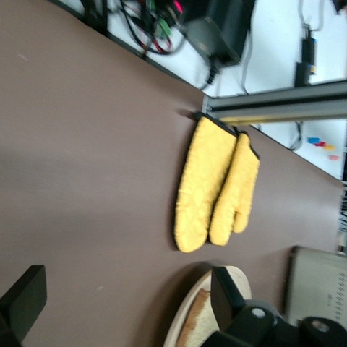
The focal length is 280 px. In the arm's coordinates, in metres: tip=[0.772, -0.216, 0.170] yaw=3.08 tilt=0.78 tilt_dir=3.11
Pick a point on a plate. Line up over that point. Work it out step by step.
Plate: pixel (181, 322)
Spot straight below the gripper: (19, 231)
Gap right in the picture ≈ 0.233 m
Gap up in the picture ≈ -0.189 m
Picture right, in the arm's axes = (cos(yaw), sin(yaw)) = (cos(3.08), sin(3.08)) = (-0.998, 0.062)
Picture up, in the arm's axes = (-sin(yaw), cos(yaw)) = (-0.062, -0.998)
Move = gap right * picture right + gap up * picture up = 0.233 * (-0.998, 0.062) + (-0.189) * (-0.062, -0.998) = (-0.221, 0.203) m
Goal = tip + move = (0.772, -0.216) + (-0.221, 0.203) = (0.551, -0.013) m
Length of the move = sqrt((-0.221)^2 + 0.203^2) = 0.300 m
Lined up to begin with (within 0.02 m)? 0.300 >= 0.02, so no
